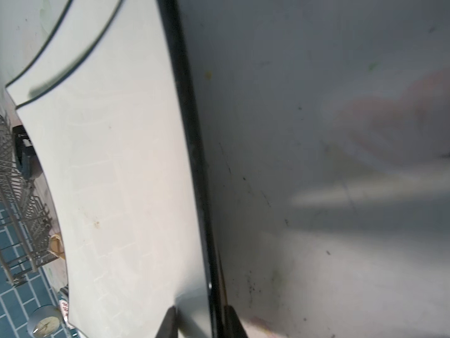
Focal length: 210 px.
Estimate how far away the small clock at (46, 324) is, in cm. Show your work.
True size ≈ 9.0 cm
Edge pixels: (35, 310), (52, 333)
Apparent size = √((52 - 35)² + (333 - 310)²) = 29 px
Depth = focal length · true size / apparent size = 210 · 9.0 / 29 = 65.2 cm
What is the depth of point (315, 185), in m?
0.098
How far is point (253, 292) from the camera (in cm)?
14.0
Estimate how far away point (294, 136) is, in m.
0.097
